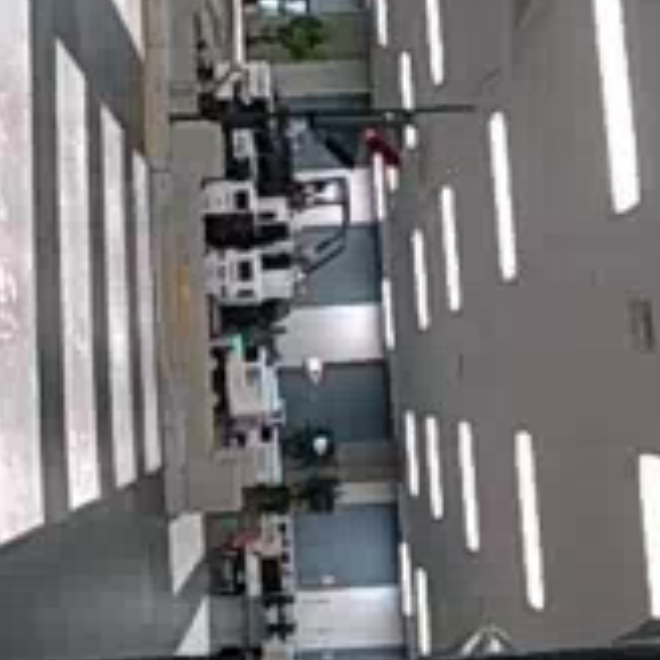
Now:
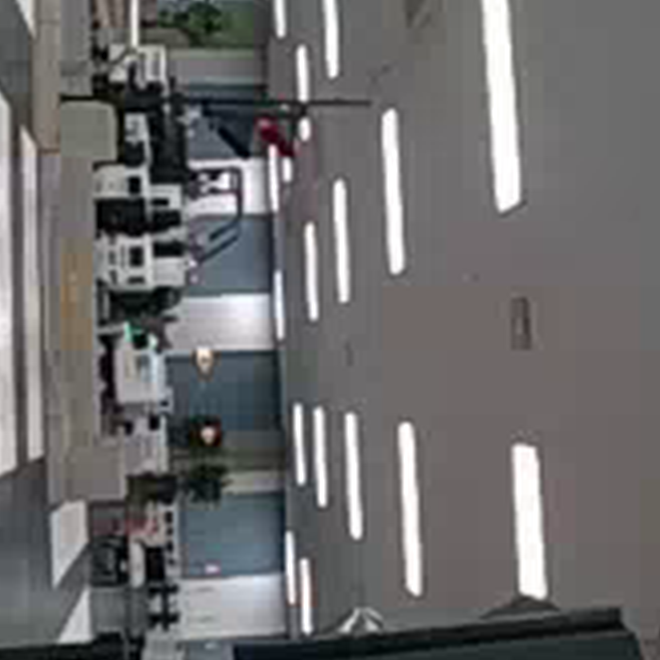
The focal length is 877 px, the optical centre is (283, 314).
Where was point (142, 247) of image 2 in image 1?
[251, 261]
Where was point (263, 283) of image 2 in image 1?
[371, 293]
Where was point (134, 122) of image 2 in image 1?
[241, 138]
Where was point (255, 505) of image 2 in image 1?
[368, 516]
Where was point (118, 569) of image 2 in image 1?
[235, 580]
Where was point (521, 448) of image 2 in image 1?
[647, 459]
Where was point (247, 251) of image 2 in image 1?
[354, 261]
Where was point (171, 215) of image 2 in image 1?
[277, 228]
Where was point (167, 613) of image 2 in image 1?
[283, 624]
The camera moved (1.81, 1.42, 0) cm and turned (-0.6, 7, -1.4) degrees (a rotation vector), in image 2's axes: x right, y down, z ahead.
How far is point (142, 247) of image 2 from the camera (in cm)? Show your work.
Match in image 1: (251, 261)
Lens distortion: small
With the camera's turn undone = (251, 261) rotated by (0.6, -7, 1.4) degrees = (144, 249)
Disparity in x = 144 − 142 = 2 px, too small to triangulate
Depth by eye ≈ 926.9 cm
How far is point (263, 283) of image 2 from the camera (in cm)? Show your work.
Match in image 1: (371, 293)
Lens distortion: small
With the camera's turn undone = (371, 293) rotated by (0.6, -7, 1.4) degrees = (264, 285)
Disparity in y = 285 − 283 = 2 px, too small to triangulate
Depth by eye ≈ 1208.4 cm
